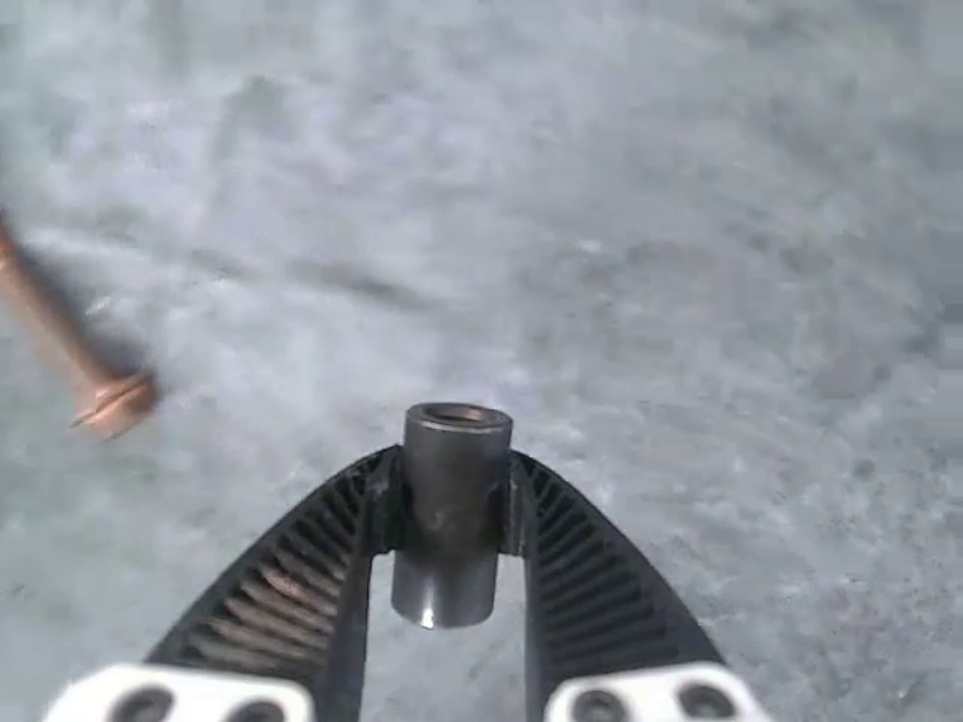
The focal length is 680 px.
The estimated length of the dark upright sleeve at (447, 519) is 0.040 m.
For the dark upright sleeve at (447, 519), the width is 0.019 m.
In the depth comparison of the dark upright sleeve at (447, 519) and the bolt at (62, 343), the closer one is the dark upright sleeve.
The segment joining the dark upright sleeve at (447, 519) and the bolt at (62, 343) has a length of 0.120 m.
